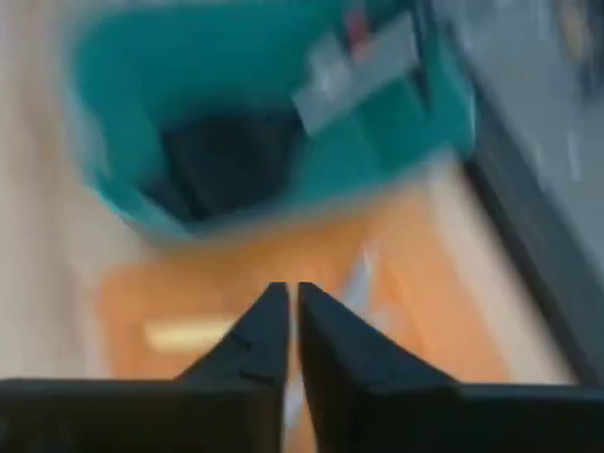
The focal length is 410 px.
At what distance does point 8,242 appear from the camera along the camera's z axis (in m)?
0.297

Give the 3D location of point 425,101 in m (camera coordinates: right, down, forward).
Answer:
(0.092, -0.094, 0.317)

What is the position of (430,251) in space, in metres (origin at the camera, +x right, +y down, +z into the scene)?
(0.116, 0.022, 0.384)

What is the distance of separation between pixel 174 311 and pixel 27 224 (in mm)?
138

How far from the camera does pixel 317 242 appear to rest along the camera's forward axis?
1.184 feet

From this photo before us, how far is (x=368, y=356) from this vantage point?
68 millimetres

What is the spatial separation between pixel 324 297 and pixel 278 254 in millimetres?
256

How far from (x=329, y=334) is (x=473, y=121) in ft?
0.853

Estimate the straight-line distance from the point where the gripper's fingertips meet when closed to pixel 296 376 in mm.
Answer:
231

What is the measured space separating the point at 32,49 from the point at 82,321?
0.263 meters

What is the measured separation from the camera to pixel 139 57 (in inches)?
11.57

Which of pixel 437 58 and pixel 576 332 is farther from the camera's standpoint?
pixel 576 332

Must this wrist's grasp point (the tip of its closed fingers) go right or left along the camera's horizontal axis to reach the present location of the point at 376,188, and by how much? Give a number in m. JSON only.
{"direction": "right", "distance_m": 0.056}

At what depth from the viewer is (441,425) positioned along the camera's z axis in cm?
4.1

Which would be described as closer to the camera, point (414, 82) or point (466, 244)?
point (414, 82)

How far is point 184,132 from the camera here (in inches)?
13.31

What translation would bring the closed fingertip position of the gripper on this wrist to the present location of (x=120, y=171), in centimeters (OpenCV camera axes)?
(-13.8, -6.1, 18.9)

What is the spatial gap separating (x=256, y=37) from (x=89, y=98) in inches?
5.44

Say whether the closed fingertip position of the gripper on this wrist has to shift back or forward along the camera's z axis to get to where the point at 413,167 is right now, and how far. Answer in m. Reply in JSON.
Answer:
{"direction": "forward", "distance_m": 0.204}

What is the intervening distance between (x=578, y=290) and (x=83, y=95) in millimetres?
461

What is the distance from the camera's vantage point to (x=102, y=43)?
270 millimetres

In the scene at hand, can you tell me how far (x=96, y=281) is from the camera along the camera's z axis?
1.001ft

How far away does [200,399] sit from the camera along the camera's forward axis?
0.109ft

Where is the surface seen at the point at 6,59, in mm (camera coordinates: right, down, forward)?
(-273, -155, 348)

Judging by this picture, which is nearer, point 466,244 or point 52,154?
point 52,154
